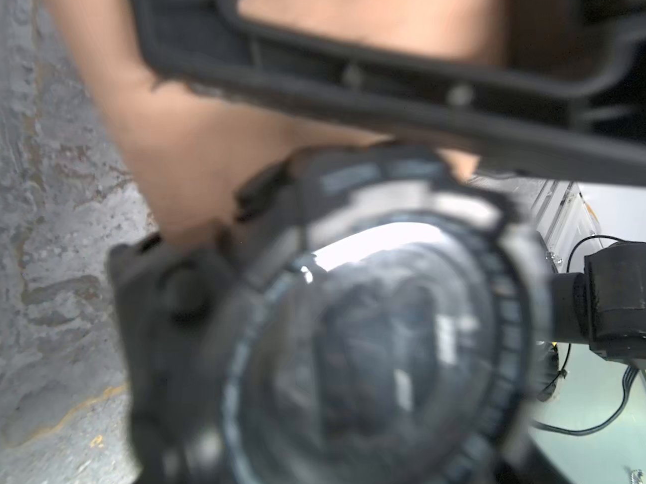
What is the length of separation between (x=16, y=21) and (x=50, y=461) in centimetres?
17.9

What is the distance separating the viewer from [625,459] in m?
0.452

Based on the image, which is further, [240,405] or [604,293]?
[604,293]

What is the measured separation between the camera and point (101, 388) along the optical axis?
0.164m

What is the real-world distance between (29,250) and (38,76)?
7.5 cm

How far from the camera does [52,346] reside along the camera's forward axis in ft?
0.513

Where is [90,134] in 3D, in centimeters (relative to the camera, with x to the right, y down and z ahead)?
(-11.2, -5.0, 16.9)

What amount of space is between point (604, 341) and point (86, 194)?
37.9 centimetres

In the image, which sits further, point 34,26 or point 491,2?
point 34,26

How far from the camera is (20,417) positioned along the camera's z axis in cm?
15.0

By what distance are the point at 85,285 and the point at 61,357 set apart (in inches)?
1.11

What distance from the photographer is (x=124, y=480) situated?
0.543 ft

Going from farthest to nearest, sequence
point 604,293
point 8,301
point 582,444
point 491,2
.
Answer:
point 582,444
point 604,293
point 8,301
point 491,2

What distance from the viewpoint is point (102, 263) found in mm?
168

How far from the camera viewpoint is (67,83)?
16.6cm

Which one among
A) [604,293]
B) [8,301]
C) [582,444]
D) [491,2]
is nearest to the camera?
[491,2]

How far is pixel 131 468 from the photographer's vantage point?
0.167 meters

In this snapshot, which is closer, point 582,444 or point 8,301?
point 8,301

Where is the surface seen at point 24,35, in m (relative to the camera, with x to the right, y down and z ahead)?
(-0.137, -0.090, 0.159)

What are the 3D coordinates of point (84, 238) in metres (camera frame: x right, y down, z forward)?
(-0.108, -0.003, 0.165)

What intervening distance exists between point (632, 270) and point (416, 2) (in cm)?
33.0

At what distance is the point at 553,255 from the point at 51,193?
0.507 m

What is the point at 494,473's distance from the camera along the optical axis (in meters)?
0.058
